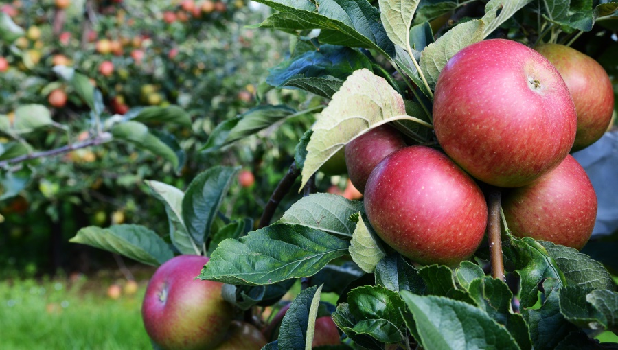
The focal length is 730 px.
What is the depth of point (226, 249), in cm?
39.3
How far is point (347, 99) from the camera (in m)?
0.345
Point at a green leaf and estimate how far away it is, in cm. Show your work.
Pixel: (273, 255)
Endpoints: (202, 270), (347, 243)
Size in pixels = √((347 − 202)² + (270 − 243)²) = 147 px
Physical size ≈ 8.1 cm
Depth = focal length × physical size / size in pixels = 730 × 8.1 / 147 = 40.2 cm
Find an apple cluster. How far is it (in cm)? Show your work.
Pixel: (489, 148)
Endpoints: (372, 224), (609, 80)
Size in pixels = √((609 − 372)² + (224 − 80)²) = 277 px
Physical size ≈ 13.8 cm
Depth = focal length × physical size / size in pixels = 730 × 13.8 / 277 = 36.4 cm
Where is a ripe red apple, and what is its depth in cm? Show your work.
Pixel: (503, 113)
Endpoints: (456, 54), (548, 171)
Size in pixels = √((548 − 456)² + (171 − 54)²) = 149 px
Physical size ≈ 7.2 cm
Depth = focal length × physical size / size in pixels = 730 × 7.2 / 149 = 35.3 cm
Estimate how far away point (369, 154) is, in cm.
40.0
